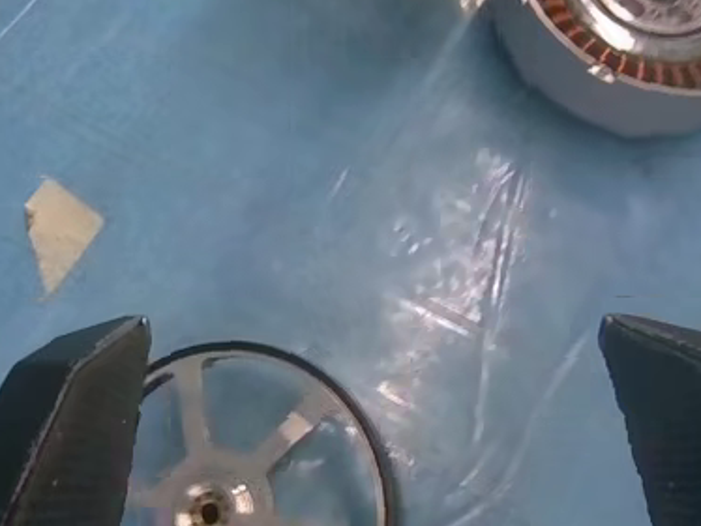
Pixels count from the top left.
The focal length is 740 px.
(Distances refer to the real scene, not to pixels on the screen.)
Judging from the image, how far is the point at column 668, row 504 from the point at column 349, row 246?
6.0 inches
How far away from the viewer does the point at column 668, row 504 sit?
3.5 inches
Looking at this photo, what's the depth of the point at column 120, row 133?
9.4 inches
What's the distance to the point at column 630, row 10 from the camera position?
9.2 inches
Compute the depth of the point at column 23, row 233 in camera coordinates.
8.7 inches
